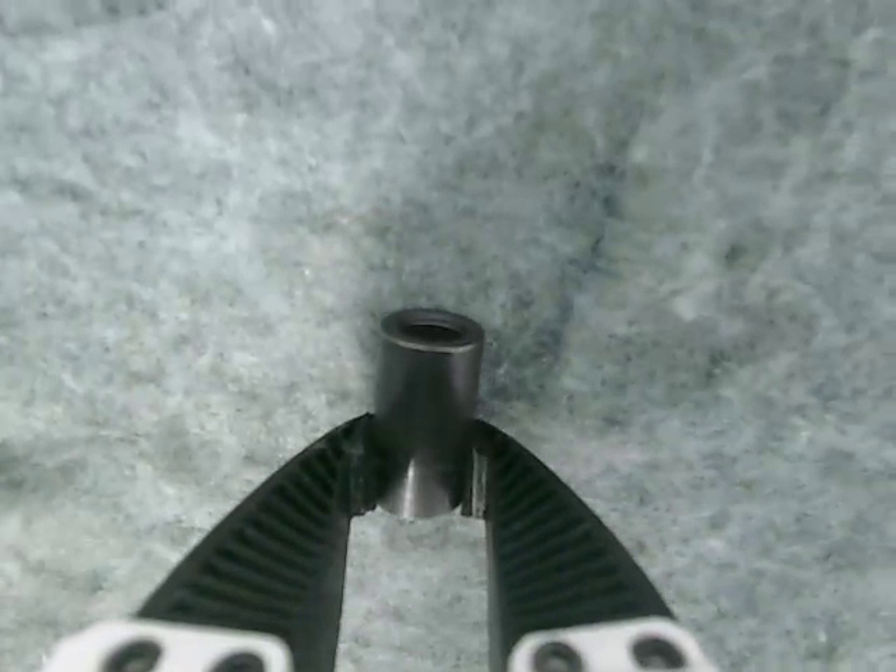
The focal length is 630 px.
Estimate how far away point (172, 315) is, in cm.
12.2
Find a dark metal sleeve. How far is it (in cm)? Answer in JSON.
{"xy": [430, 357], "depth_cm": 10.3}
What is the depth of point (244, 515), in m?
0.096
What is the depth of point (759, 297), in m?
0.114
